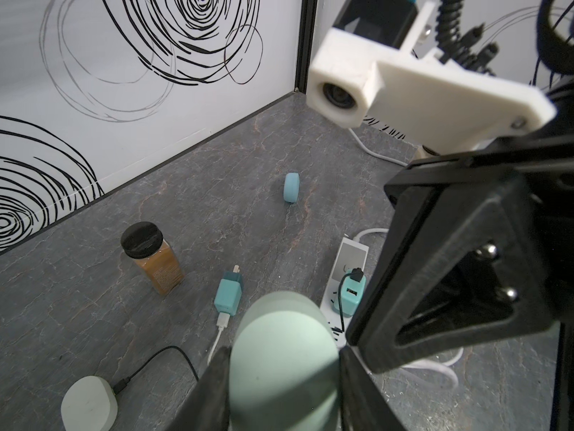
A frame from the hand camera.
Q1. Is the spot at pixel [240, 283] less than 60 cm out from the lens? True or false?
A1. true

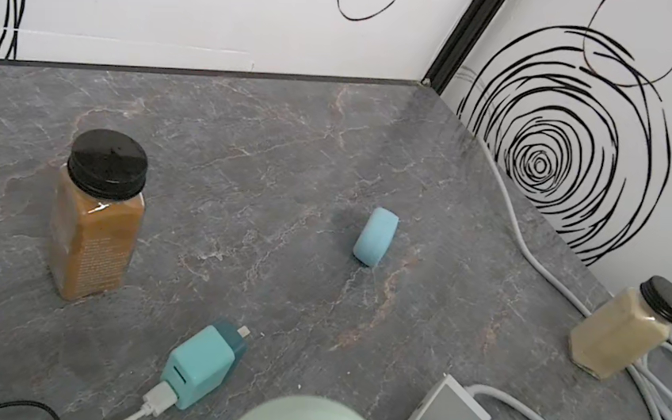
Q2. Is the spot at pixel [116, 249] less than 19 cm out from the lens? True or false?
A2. false

